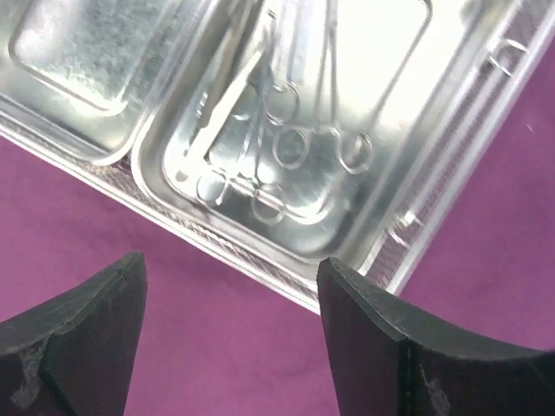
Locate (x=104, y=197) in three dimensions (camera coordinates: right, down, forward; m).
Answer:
(-0.126, -0.008, 0.301)

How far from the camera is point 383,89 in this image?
300mm

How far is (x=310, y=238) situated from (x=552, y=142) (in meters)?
0.180

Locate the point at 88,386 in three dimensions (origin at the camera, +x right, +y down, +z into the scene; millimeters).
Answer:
(-41, 39, 89)

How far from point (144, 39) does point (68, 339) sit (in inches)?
10.24

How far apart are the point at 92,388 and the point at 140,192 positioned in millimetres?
170

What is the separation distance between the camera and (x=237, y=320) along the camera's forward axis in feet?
1.019

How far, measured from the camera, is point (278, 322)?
312 mm

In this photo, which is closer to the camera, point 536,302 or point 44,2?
point 44,2

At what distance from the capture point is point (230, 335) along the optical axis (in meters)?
0.311

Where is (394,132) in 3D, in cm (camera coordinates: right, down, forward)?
(7.9, -5.2, 30.2)

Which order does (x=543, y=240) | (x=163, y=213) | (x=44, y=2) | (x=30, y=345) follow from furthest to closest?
(x=543, y=240) > (x=44, y=2) > (x=163, y=213) > (x=30, y=345)

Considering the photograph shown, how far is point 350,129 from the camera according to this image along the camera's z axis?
11.84 inches

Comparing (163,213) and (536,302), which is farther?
(536,302)

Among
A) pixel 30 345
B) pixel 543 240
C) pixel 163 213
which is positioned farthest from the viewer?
pixel 543 240

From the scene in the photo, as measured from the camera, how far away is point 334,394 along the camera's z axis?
0.317m

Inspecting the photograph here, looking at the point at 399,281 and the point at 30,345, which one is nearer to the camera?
the point at 30,345

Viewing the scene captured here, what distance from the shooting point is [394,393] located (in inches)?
3.15

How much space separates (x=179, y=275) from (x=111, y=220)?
0.064 meters

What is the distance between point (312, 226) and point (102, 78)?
18.1 centimetres

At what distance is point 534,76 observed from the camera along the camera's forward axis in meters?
0.308

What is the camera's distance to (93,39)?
0.944 feet

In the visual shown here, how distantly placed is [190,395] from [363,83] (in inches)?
10.21
